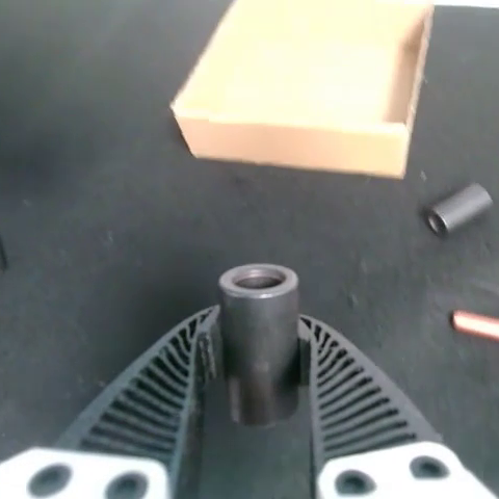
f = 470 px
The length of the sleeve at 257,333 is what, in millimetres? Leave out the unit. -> 41
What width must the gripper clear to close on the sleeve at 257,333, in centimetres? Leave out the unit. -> 1.9
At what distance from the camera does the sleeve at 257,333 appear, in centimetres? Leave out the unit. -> 11.2
